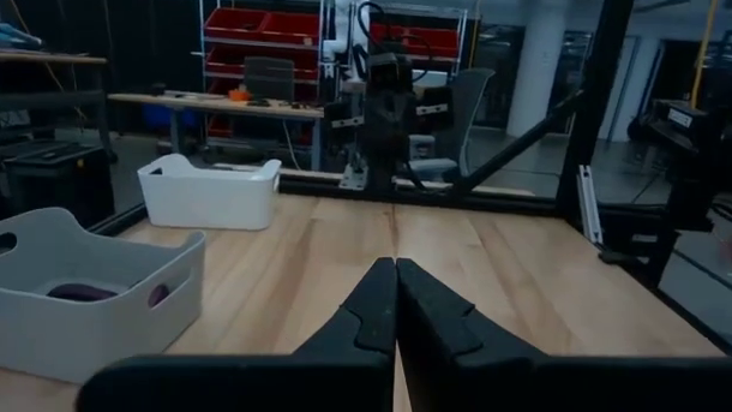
For the point at (7, 210) and the point at (538, 34), whose distance to the camera is larger?
=> the point at (538, 34)
What's the camera's distance to the point at (43, 142), in metres?
=> around 2.33 m
Next, the distance between the point at (7, 210) and the point at (425, 290). Answer in metres.
=> around 2.74 m
Estimate the true distance between the point at (118, 336) and the point at (538, 34). Answer in metres.
=> around 5.50 m
